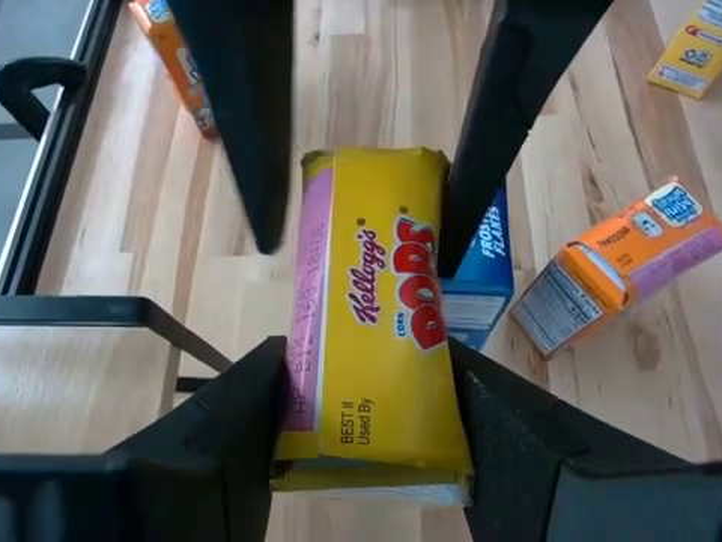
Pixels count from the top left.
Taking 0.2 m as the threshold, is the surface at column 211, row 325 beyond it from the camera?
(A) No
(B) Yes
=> (B) Yes
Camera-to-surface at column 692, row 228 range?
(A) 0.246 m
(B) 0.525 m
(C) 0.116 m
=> (A) 0.246 m
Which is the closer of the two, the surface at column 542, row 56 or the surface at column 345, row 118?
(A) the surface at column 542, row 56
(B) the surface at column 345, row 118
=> (A) the surface at column 542, row 56
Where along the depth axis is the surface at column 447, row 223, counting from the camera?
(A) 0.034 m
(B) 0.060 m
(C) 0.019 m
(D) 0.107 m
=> (D) 0.107 m
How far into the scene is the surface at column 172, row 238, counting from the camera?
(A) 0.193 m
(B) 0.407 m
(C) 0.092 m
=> (B) 0.407 m
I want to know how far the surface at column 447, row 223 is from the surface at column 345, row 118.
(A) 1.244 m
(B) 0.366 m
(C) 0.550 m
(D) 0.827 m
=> (B) 0.366 m
